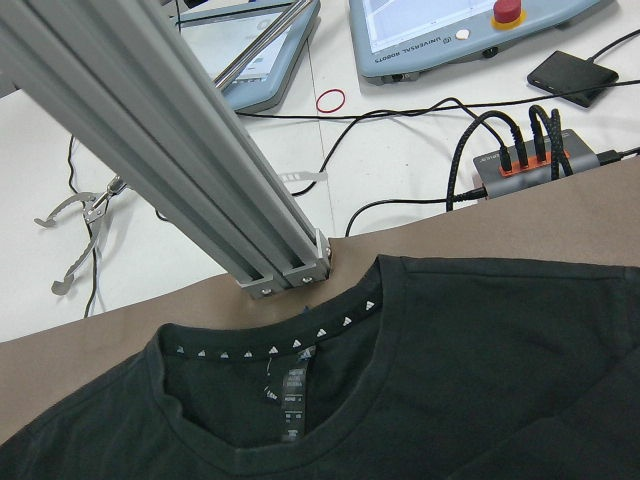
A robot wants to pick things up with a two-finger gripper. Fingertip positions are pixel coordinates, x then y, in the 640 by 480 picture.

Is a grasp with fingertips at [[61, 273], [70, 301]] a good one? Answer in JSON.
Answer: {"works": true}

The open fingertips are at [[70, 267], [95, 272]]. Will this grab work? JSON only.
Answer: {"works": true}

